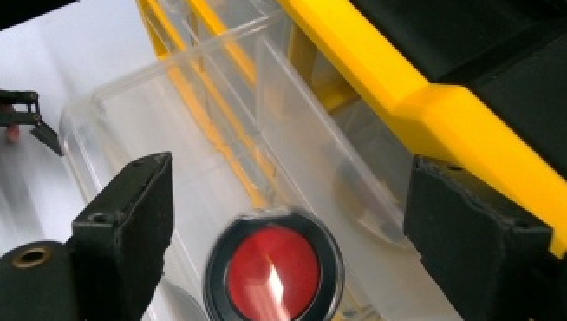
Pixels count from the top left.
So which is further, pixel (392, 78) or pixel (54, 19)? Pixel (54, 19).
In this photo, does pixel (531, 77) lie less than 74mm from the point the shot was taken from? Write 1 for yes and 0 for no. 0
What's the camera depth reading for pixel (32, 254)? 59mm.
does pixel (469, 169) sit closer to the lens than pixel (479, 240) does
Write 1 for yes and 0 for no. 0
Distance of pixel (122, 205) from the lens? Pixel (122, 205) sits about 67mm away.
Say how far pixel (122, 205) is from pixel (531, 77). It comes to 112mm.
